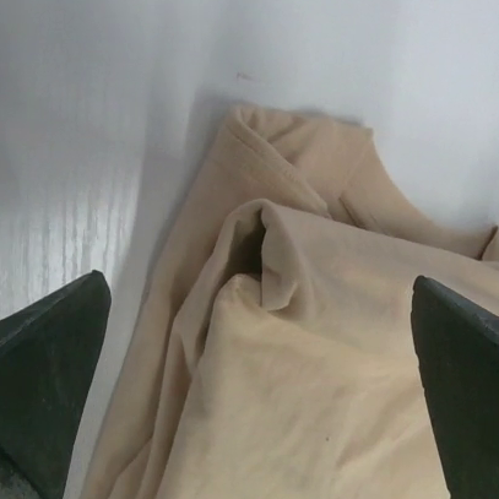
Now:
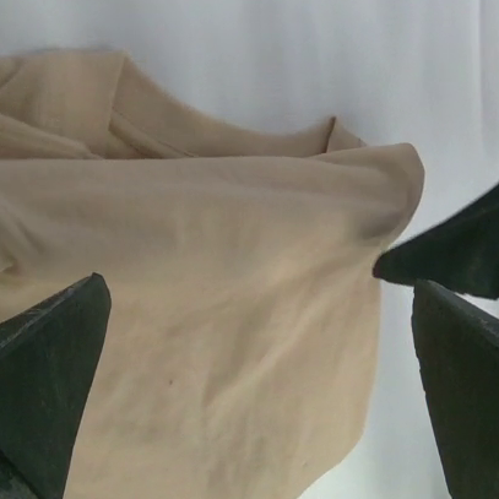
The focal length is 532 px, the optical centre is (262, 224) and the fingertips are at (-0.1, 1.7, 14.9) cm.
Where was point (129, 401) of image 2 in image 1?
[296, 447]
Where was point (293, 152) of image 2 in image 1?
[466, 252]
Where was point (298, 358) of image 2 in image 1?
[415, 451]
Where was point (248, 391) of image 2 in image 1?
[370, 464]
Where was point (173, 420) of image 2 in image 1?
[318, 475]
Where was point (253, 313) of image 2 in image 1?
[402, 393]
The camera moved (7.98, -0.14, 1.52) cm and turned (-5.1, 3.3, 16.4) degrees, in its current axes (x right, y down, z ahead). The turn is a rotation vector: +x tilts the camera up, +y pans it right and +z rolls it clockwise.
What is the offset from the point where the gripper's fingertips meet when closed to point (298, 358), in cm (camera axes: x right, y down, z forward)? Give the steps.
Same point in image 1: (415, 451)
Lens distortion: small
Corrected for the turn = (415, 451) rotated by (5.1, -3.3, -16.4) degrees = (427, 349)
Disparity in x = 427 - 298 = 129 px
Pixels from centre = 427 - 262 = 165 px
Depth = (focal length * move right - pixels from centre * move ahead) / disparity = (532 * 7.98 - 165 * 1.52) / 129 = (4245.36 - 250.8) / 129 = 3994.56 / 129 = 31.0 cm
Right of the camera = (x - centre x) * depth / focal length = (298 - 262) * 31.0 / 532 = 2.1 cm
Down from the camera = (y - centre y) * depth / focal length = (358 - 224) * 31.0 / 532 = 7.8 cm
Offset = (right, down, depth) - fingertips = (2.1, 7.8, 31.0) - (-0.1, 1.7, 14.9) = (2.2, 6.1, 16.1) cm
Between the fingers? no
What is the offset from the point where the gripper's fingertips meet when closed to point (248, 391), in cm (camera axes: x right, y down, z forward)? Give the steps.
Same point in image 1: (370, 464)
Lens distortion: small
Corrected for the turn = (370, 464) rotated by (5.1, -3.3, -16.4) degrees = (390, 373)
Disparity in x = 390 - 248 = 142 px
Pixels from centre = 390 - 262 = 128 px
Depth = (focal length * move right - pixels from centre * move ahead) / disparity = (532 * 7.98 - 128 * 1.52) / 142 = (4245.36 - 194.56) / 142 = 4050.8 / 142 = 28.5 cm
Right of the camera = (x - centre x) * depth / focal length = (248 - 262) * 28.5 / 532 = -0.8 cm
Down from the camera = (y - centre y) * depth / focal length = (391 - 224) * 28.5 / 532 = 8.9 cm
Offset = (right, down, depth) - fingertips = (-0.8, 8.9, 28.5) - (-0.1, 1.7, 14.9) = (-0.7, 7.2, 13.6) cm
Between the fingers? no
